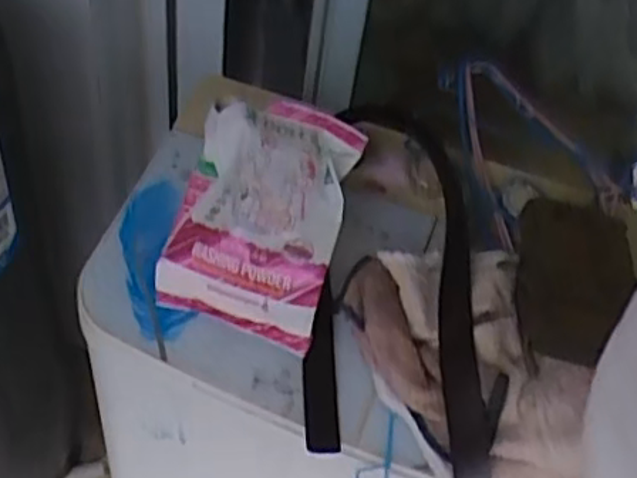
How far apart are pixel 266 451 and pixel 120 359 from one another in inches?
6.98

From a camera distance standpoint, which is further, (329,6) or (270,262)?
(329,6)

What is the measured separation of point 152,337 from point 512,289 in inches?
13.84

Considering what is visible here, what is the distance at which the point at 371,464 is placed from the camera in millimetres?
737

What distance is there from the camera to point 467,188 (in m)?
0.889

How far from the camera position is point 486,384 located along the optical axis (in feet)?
2.311

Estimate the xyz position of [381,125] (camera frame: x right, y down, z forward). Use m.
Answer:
(0.072, -0.130, 0.926)

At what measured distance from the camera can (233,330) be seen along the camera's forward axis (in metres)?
0.793

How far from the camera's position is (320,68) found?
108.6 centimetres

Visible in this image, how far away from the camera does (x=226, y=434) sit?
2.696 ft

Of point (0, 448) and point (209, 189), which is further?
point (0, 448)

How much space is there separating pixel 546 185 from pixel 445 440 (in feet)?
1.079

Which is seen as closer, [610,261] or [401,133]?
[610,261]

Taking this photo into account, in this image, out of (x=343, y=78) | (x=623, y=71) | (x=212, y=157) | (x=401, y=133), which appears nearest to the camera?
(x=212, y=157)

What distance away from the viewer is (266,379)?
779 millimetres

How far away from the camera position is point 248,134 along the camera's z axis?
2.588ft

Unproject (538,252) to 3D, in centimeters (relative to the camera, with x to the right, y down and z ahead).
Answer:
(21.3, 1.3, 80.0)

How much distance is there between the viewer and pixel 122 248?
0.861 m

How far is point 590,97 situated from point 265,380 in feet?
3.153

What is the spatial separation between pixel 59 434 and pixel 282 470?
25.65 inches

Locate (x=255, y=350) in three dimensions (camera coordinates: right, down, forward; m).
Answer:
(-0.063, 0.110, 0.793)

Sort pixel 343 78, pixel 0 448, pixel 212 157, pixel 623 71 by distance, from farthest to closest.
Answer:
pixel 623 71 > pixel 0 448 > pixel 343 78 > pixel 212 157

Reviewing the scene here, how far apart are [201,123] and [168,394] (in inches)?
14.75
